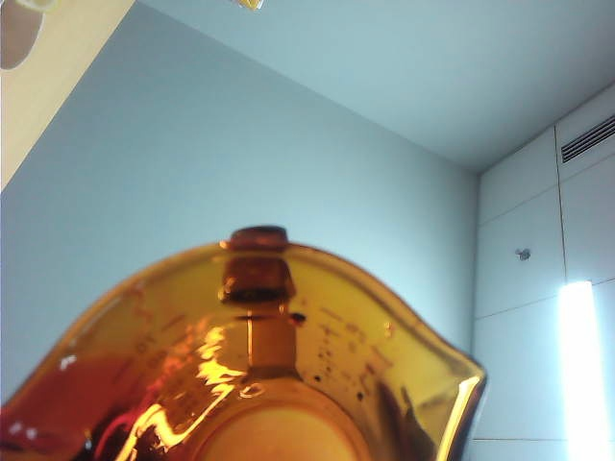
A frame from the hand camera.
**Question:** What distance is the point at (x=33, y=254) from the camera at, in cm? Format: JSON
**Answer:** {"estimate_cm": 154}

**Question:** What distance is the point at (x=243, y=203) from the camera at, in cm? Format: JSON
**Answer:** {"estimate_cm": 201}

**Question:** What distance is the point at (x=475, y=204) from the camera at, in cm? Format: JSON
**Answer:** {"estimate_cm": 275}

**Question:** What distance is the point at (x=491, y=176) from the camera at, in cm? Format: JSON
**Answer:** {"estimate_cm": 281}

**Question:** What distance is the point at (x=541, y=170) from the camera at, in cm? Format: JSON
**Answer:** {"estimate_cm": 245}

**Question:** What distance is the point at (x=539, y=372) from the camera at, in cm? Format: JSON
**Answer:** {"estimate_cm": 195}

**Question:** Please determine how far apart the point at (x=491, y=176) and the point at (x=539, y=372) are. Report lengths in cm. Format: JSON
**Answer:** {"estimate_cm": 131}

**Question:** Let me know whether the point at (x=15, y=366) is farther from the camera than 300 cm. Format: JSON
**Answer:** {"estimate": false}

